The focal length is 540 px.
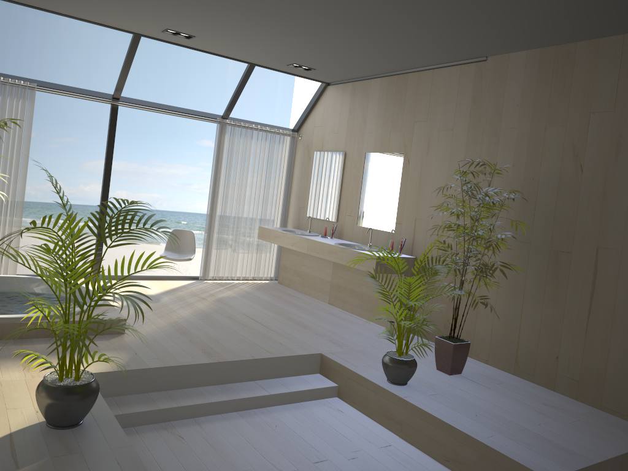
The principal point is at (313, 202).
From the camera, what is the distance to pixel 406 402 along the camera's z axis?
366cm

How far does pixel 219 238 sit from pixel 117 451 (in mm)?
4589

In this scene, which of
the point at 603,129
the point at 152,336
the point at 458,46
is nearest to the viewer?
the point at 603,129

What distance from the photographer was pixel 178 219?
55.5 ft

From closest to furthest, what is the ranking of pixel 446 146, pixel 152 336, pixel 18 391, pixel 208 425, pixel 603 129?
pixel 18 391
pixel 208 425
pixel 603 129
pixel 152 336
pixel 446 146

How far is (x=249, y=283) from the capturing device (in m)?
7.23

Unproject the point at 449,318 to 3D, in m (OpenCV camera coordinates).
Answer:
(1.29, 1.10, 5.14)

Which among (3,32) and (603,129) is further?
(3,32)

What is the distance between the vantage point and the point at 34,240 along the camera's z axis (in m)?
15.2

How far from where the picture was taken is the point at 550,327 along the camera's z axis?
430 cm

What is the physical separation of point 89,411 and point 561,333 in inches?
134

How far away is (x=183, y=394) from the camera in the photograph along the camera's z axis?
12.3 feet

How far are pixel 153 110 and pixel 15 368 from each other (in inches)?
145

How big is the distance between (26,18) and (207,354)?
46.0 ft

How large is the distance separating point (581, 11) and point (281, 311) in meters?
3.93

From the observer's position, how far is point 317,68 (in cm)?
635

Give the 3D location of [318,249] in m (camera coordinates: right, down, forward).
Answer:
(0.05, 0.53, 6.08)

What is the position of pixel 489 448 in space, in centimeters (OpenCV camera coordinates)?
(100, 140, 311)

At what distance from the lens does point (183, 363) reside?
3.87m

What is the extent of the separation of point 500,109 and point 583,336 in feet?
6.68

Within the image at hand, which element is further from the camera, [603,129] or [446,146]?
[446,146]

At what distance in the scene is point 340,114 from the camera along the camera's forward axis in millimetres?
6868

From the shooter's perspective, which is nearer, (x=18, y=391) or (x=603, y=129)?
(x=18, y=391)
